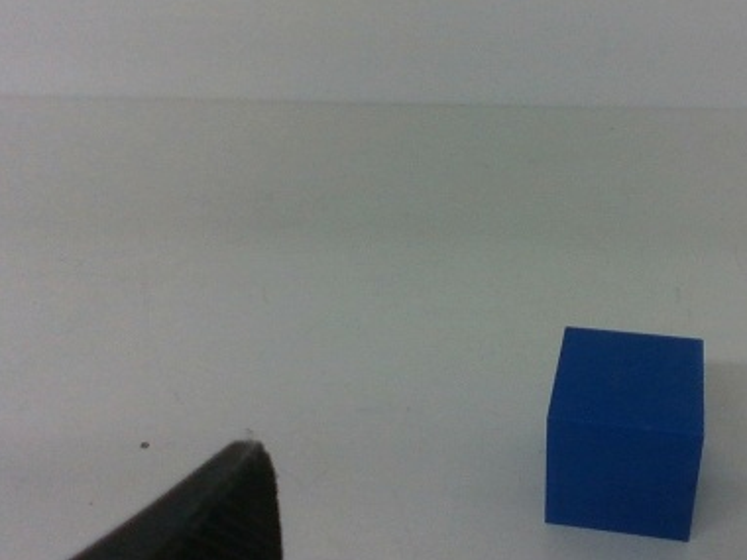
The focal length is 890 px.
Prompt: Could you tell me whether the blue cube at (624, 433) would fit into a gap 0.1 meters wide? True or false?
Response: true

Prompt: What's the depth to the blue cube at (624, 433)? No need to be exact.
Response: 28 centimeters

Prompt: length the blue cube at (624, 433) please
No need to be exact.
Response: 7 centimeters

